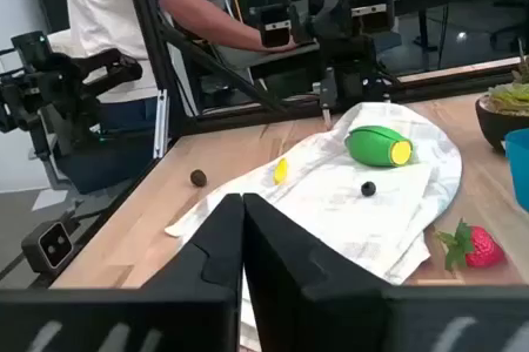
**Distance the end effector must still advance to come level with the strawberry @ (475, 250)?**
15cm from the fingertips.

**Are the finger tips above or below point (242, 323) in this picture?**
In the picture, the finger tips are above point (242, 323).

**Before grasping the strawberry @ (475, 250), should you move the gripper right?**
yes

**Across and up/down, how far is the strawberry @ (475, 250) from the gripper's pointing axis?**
You'd move 20cm to the right and 13cm down.

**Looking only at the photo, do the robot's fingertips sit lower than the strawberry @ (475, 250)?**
No.

